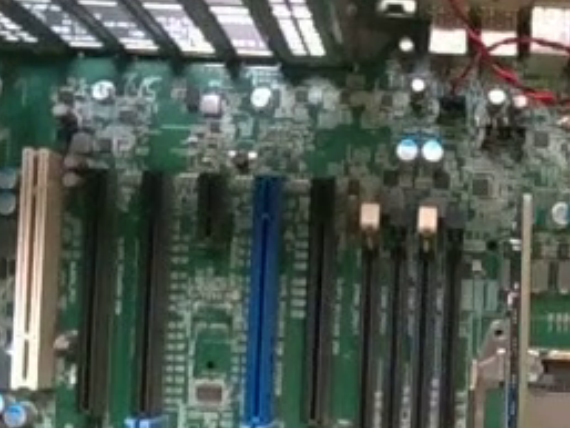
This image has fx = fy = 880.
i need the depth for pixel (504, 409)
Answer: It's about 0.309 meters away.
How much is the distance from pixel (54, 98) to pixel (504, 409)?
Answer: Close to 0.203 meters.
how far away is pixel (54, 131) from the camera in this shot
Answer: About 0.349 meters from the camera.
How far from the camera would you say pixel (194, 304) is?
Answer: That's 0.334 meters.
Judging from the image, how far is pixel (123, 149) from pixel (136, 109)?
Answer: roughly 0.016 meters
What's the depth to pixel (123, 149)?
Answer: 0.345 meters from the camera.
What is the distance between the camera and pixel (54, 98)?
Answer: The camera is 0.351 meters from pixel (54, 98).
